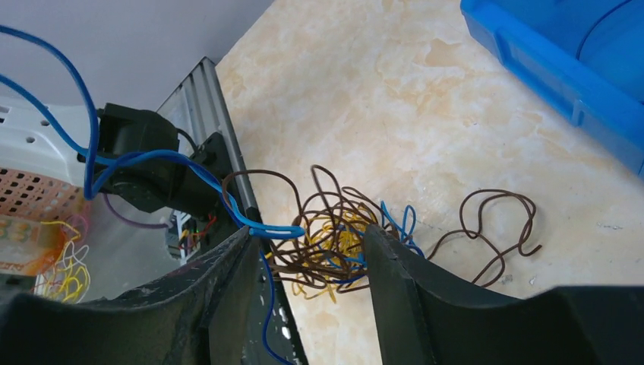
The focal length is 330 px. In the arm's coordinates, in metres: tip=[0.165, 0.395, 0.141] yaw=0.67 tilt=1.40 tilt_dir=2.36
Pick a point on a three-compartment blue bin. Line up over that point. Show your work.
Three-compartment blue bin: at (571, 36)
Where the gripper would land: (413, 280)
Error right in the image: about 0.144 m
Error up in the image: about 0.151 m
Image right, in the arm's axes = (cos(yaw), sin(yaw)) = (cos(0.67), sin(0.67)) = (0.784, 0.621)
Image up, in the arm's axes = (-sin(yaw), cos(yaw)) = (-0.621, 0.784)
Move = error right * image right + error up * image up = 0.144 * (0.784, 0.621) + 0.151 * (-0.621, 0.784) = (0.019, 0.208) m
New position = tip + move = (0.165, 0.395) + (0.019, 0.208) = (0.184, 0.603) m
Length of the move = sqrt(0.019^2 + 0.208^2) = 0.209 m
Lined up already (within 0.02 m)? 0.209 >= 0.02, so no
